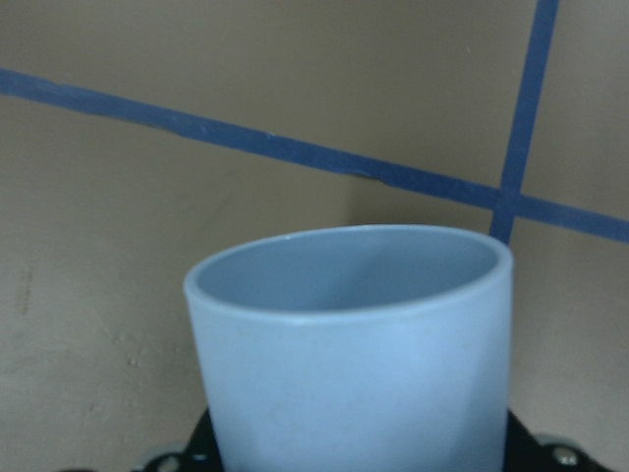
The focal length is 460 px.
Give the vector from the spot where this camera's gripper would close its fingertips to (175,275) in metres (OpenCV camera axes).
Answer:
(-0.072, -0.042, 0.033)

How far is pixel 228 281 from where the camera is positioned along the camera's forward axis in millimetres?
161

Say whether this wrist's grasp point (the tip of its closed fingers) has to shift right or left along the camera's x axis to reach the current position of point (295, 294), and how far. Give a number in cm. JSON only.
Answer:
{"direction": "left", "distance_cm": 2.0}

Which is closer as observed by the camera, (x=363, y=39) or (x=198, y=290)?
(x=198, y=290)

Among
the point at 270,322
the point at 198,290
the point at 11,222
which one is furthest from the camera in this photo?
the point at 11,222

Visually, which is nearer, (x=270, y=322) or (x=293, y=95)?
(x=270, y=322)

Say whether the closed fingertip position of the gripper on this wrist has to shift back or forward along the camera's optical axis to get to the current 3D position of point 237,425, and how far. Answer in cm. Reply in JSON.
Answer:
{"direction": "back", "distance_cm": 4.7}

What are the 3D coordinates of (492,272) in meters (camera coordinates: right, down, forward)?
(0.051, 0.010, 0.131)

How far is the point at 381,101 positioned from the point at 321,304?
94 millimetres

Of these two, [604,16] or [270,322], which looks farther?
[604,16]

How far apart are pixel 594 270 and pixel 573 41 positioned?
0.10 m

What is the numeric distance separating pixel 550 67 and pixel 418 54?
61 mm

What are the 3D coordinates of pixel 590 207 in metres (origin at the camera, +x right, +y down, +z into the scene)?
(0.125, -0.013, 0.207)

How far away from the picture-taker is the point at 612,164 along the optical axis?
0.681 feet

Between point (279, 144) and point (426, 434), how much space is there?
13.1 centimetres

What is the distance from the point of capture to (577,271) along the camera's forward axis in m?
0.21

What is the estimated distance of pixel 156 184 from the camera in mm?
192

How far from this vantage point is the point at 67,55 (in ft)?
0.62

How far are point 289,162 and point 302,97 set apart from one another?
0.093ft

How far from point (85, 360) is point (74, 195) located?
0.07 m

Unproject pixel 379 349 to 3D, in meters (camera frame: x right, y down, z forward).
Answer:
(0.014, 0.024, 0.100)

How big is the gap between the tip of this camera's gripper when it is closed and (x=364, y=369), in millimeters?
67

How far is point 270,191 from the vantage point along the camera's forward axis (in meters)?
0.20

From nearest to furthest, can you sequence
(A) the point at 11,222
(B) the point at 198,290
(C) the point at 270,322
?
1. (C) the point at 270,322
2. (B) the point at 198,290
3. (A) the point at 11,222

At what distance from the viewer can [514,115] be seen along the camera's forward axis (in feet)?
0.67

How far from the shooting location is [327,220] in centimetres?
19.8

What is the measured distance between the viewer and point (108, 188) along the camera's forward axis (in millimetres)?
191
